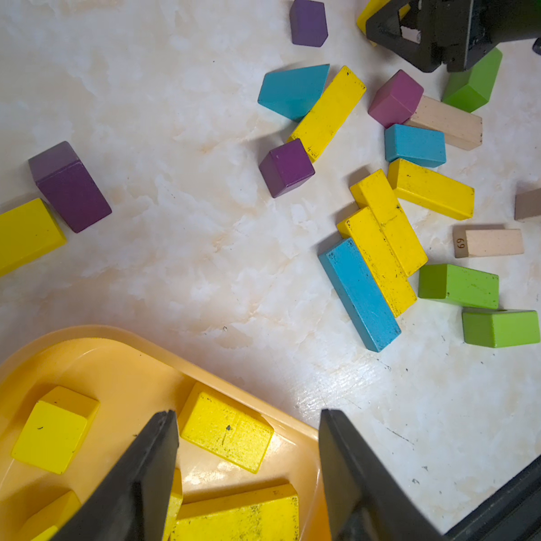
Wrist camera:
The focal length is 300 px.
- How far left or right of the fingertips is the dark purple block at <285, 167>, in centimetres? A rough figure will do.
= right 3
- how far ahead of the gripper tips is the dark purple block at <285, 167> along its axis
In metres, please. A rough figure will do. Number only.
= 0.17
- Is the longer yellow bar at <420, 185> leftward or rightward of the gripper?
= right
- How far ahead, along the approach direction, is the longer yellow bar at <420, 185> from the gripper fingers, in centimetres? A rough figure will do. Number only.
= 22
